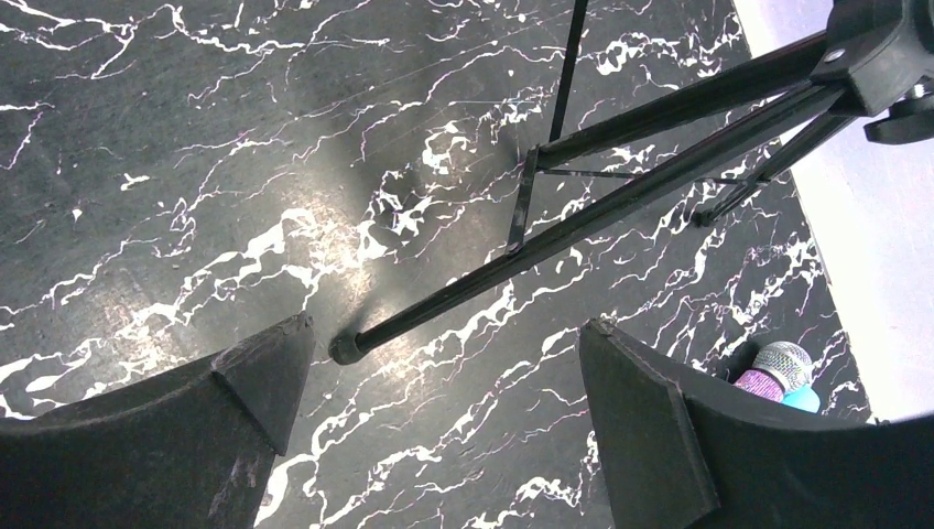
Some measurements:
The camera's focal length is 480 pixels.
**I need to know whether the tall black tripod is less than 80 millimetres from the hand's fingertips. Write 1 for yes and 0 for no.**
0

**Along the gripper's forward direction, how far do the fingertips have left to the tripod leg at [799, 105] (mm)?**
72

**Where does the tripod leg at [799, 105] sit, left or right, with respect to the gripper?**
right

